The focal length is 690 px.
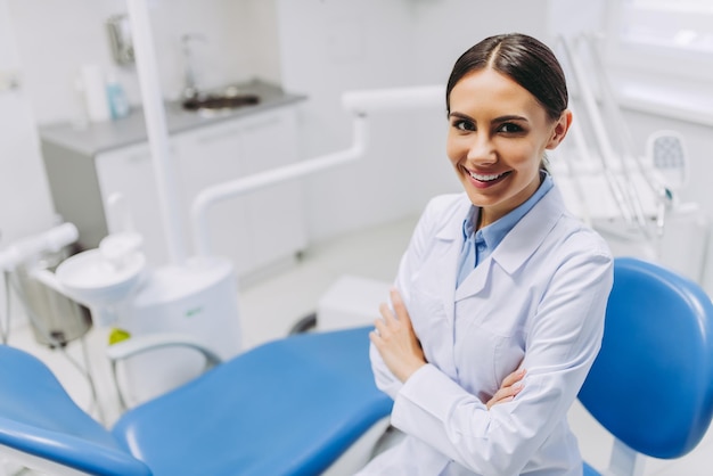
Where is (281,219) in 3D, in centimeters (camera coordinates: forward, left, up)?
(325, 35, 9)

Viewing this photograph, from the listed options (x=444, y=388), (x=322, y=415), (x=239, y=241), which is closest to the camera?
(x=444, y=388)

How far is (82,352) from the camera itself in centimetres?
275

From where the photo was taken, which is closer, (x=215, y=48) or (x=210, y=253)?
(x=210, y=253)

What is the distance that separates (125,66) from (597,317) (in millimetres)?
2585

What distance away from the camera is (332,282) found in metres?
3.24

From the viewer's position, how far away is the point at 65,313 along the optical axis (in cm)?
272

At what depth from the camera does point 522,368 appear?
1.00m

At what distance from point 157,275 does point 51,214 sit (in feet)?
3.67

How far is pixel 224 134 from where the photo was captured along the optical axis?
2895 mm

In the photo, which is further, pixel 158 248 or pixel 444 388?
pixel 158 248

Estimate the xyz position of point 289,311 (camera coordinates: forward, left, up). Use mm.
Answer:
(3008, 292, -322)

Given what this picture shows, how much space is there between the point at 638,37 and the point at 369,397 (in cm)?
203

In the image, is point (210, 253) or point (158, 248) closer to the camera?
point (210, 253)

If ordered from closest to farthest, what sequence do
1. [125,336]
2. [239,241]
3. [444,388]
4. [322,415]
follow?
1. [444,388]
2. [322,415]
3. [125,336]
4. [239,241]

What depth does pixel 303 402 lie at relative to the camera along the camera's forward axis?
5.62 feet

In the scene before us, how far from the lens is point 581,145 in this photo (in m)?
2.14

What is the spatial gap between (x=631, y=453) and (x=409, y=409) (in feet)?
1.74

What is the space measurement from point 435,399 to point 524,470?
0.20 m

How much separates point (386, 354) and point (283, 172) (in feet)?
3.44

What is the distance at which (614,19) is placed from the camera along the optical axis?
286 centimetres

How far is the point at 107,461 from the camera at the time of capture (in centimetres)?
100

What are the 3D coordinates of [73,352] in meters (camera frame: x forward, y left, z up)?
(2.74, 1.13, -0.46)
